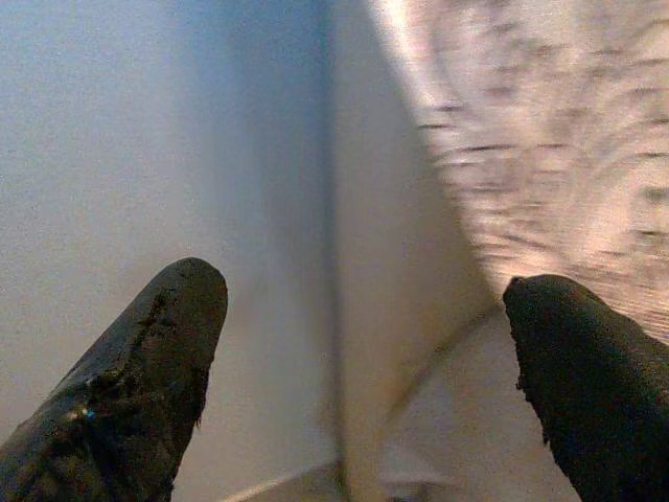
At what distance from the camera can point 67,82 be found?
12.76 inches

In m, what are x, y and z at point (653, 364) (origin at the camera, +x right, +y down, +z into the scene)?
(0.049, 0.018, 0.065)

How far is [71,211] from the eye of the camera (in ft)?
1.233

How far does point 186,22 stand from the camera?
0.342 m

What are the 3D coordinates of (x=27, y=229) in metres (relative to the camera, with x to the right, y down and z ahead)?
(-0.266, -0.015, 0.366)

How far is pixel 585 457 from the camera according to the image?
0.072 metres

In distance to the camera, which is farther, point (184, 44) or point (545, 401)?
point (184, 44)

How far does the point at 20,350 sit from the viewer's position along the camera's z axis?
0.416m

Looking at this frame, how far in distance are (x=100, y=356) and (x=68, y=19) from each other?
1.110 ft

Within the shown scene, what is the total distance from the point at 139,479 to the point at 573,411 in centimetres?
7.4

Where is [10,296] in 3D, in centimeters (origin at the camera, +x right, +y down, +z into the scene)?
(-29.7, 4.5, 38.7)

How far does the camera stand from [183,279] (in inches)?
3.49

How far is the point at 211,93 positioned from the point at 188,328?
34.8cm

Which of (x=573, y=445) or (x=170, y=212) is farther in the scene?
(x=170, y=212)

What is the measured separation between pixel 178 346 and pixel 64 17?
33.7 cm

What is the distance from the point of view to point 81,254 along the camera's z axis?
399mm

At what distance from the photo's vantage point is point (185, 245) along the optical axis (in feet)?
1.470

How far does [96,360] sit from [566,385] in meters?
0.082

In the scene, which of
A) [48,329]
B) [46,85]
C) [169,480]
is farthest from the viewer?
[48,329]

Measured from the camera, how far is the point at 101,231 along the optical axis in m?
0.398

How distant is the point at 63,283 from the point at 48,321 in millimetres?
46

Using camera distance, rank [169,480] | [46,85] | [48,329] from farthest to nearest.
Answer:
[48,329] > [46,85] > [169,480]

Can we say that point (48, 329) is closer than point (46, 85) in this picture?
No
